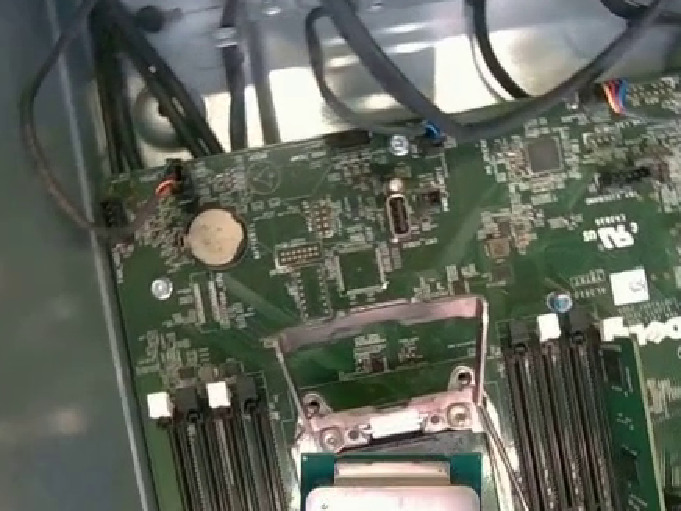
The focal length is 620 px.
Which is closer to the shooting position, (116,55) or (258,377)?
(258,377)

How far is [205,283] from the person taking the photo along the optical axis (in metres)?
0.23

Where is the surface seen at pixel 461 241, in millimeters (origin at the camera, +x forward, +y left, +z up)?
(229, -45, 5)

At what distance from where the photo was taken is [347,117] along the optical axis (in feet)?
0.81

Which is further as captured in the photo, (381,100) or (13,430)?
(381,100)

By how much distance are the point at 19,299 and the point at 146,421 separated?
76mm

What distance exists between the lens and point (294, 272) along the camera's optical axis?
0.753ft

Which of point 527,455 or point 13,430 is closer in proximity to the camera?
point 13,430

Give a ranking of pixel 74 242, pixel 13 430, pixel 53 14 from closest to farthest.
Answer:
pixel 13 430 < pixel 74 242 < pixel 53 14

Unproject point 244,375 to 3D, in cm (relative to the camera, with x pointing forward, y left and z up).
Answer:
(21.3, 3.3, -4.2)

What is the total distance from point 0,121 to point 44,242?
0.04 metres

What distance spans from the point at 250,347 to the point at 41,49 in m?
0.12

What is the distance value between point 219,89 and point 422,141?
0.08 metres

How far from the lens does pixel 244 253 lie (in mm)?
230

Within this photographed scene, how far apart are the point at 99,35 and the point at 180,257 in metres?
0.10

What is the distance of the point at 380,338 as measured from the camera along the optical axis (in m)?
0.23

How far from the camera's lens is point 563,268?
0.745 ft

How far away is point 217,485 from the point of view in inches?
8.74

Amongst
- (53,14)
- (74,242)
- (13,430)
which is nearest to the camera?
(13,430)

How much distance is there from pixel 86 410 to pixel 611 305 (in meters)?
0.19

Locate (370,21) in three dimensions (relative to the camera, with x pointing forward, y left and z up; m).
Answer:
(0.248, -0.012, 0.091)

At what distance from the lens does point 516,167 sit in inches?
9.07

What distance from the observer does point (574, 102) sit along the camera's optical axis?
0.23m
